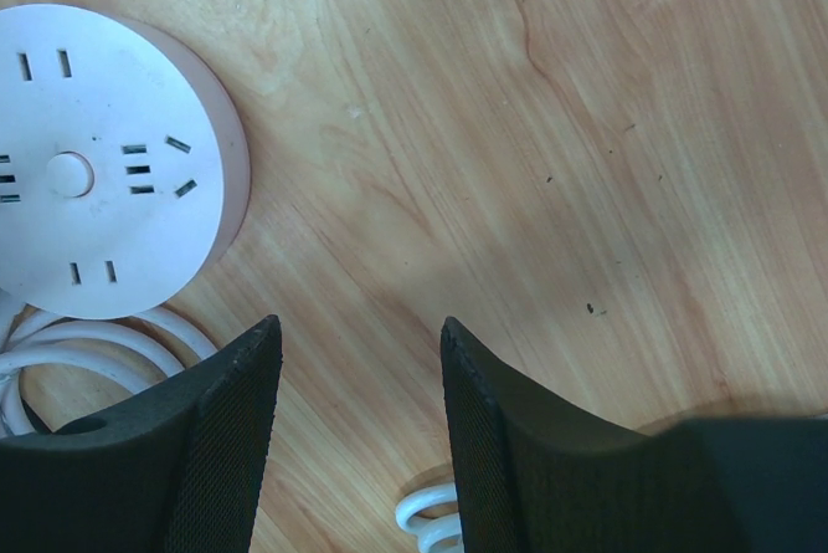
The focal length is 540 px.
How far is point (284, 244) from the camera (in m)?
0.20
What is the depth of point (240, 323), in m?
0.21
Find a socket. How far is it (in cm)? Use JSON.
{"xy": [72, 162], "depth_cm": 16.6}
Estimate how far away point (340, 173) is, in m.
0.19
